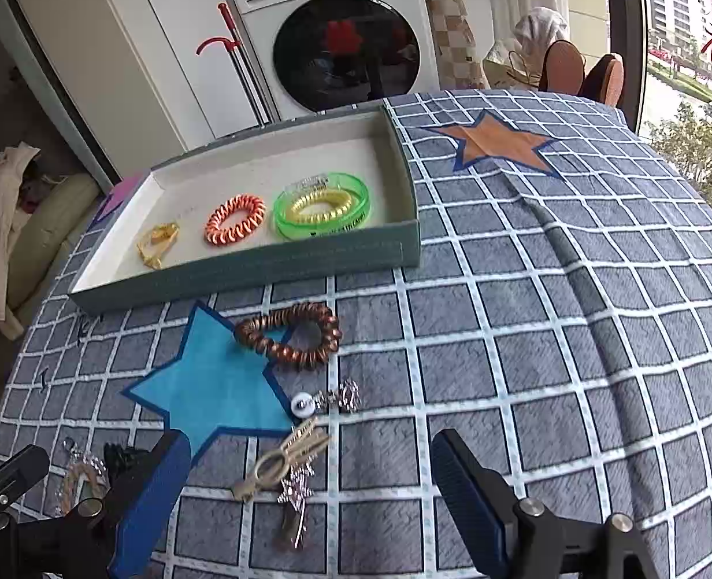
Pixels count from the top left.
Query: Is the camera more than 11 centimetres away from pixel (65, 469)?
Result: Yes.
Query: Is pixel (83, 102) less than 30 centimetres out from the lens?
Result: No.
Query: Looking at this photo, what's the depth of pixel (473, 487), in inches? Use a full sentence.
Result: Pixel (473, 487) appears at a camera distance of 3.0 inches.
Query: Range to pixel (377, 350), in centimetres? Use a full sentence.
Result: The distance from the camera to pixel (377, 350) is 18.9 centimetres.
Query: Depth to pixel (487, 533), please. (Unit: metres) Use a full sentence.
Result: In camera coordinates, pixel (487, 533) has a depth of 0.064 metres.
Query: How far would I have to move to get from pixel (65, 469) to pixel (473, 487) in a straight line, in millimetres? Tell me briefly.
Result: Straight-line distance, pixel (65, 469) to pixel (473, 487): 255 millimetres.
